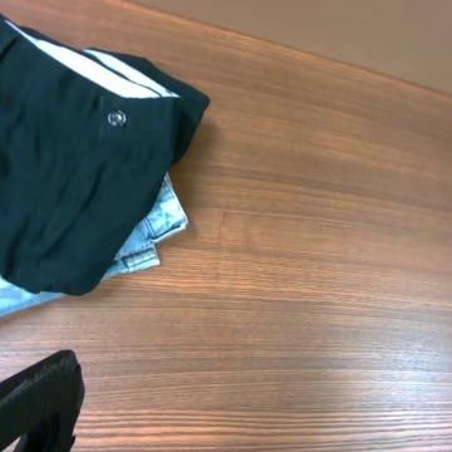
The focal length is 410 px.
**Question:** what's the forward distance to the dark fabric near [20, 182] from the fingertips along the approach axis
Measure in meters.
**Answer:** 0.261 m.

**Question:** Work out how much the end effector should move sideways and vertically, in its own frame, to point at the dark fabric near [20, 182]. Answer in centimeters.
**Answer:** Left by 22.7 cm and down by 4.8 cm.

